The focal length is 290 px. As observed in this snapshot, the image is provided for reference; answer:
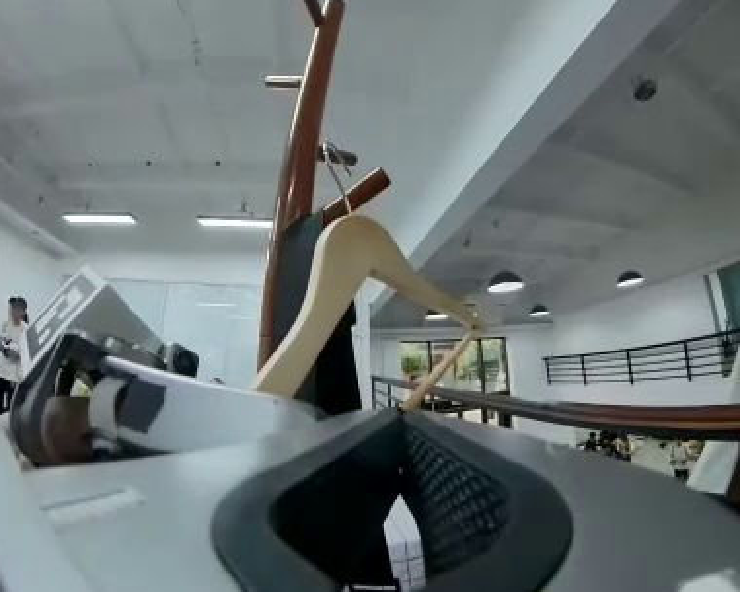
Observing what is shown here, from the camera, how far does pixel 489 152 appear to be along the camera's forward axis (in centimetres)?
130.4

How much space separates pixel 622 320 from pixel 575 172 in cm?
367.6

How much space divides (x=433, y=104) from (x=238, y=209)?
12.019ft

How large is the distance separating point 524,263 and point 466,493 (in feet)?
20.08

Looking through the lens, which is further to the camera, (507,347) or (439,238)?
(507,347)

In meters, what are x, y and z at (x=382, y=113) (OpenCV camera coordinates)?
(0.105, -1.931, 2.785)

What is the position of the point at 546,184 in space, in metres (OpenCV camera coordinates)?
(2.372, -1.497, 3.379)

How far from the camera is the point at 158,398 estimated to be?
0.286ft

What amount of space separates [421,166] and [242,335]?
3567mm

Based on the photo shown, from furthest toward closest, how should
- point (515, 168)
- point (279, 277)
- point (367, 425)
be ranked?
point (515, 168) → point (279, 277) → point (367, 425)

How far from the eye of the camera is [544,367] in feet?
21.77

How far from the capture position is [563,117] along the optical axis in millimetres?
963

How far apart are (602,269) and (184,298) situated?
309.30 inches

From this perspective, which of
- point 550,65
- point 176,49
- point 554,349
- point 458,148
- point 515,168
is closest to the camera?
point 550,65

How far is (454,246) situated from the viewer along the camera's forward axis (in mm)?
4800

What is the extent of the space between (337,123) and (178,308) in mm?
3672

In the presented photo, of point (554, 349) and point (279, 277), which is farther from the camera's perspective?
point (554, 349)

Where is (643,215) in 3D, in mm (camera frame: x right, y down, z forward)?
(4624, -1296, 3658)

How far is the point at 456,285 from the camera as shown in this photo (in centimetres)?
609.6

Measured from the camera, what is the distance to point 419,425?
9.6 centimetres

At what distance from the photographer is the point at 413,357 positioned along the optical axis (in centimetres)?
596.1

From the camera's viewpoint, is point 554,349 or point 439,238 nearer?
point 439,238

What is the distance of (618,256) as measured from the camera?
4.69 m
